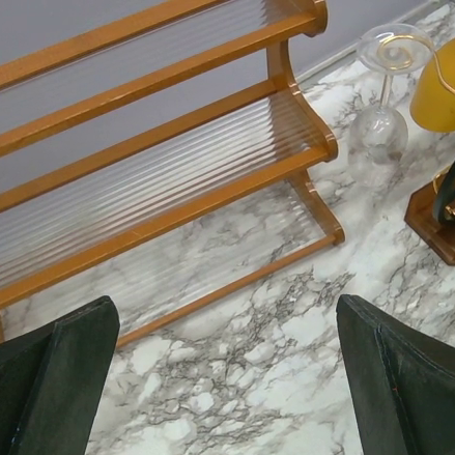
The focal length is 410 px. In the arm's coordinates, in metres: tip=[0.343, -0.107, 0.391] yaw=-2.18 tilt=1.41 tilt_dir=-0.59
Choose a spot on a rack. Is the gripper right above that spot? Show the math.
Rack: at (25, 240)
Where the gripper would land: (274, 432)
Offset right in the image ≈ -0.265 m
Offset up in the image ≈ 0.186 m
Image right, in the arm's axes = (cos(yaw), sin(yaw)) = (cos(-2.18), sin(-2.18)) = (-0.572, -0.820)
Image up, in the arm's axes = (-sin(yaw), cos(yaw)) = (0.820, -0.572)
Move = offset right · image right + offset up · image up = -0.265 · (-0.572, -0.820) + 0.186 · (0.820, -0.572) = (0.304, 0.111) m
Goal = tip + move = (0.343, -0.107) + (0.304, 0.111) = (0.647, 0.004) m
Distance to move = √(0.304² + 0.111²) = 0.324 m
Lined up (within 0.02 m)? 0.324 ≥ 0.02, so no
